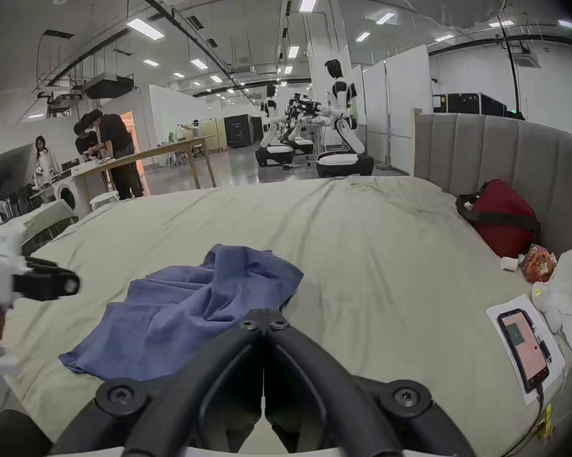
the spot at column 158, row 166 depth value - 592.2 cm
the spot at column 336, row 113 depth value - 209.2 cm
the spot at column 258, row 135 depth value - 754.3 cm
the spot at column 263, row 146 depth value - 375.5 cm
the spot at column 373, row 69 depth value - 270.1 cm
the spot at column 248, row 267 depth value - 36.5 cm
